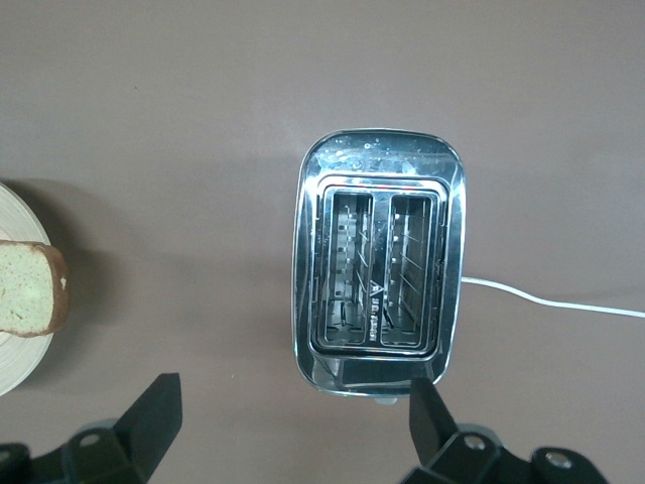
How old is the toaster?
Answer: Can't tell from the photo.
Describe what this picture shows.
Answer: Seen from above, a shiny two-slot toaster with a white cord sits on a plain greyish surface, with a slice of bread on a pale plate at the left and two black gripper fingers at the bottom.
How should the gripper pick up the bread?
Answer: Grip it gently by the crust so the soft slice isn't squashed or torn.
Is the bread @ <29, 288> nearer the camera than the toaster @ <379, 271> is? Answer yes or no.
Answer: No.
